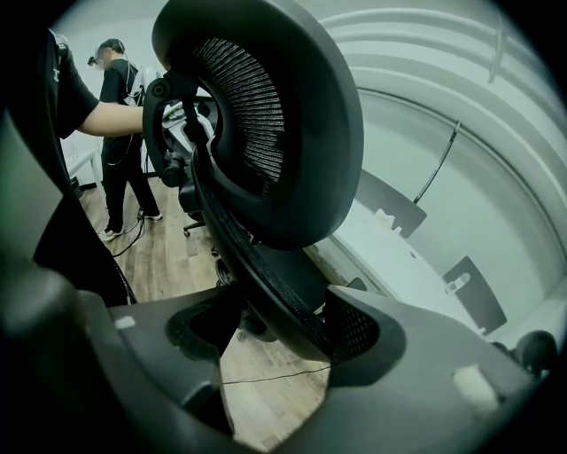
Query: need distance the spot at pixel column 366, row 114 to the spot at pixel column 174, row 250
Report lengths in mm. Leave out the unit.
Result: 2198
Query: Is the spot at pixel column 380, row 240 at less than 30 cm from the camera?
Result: nope
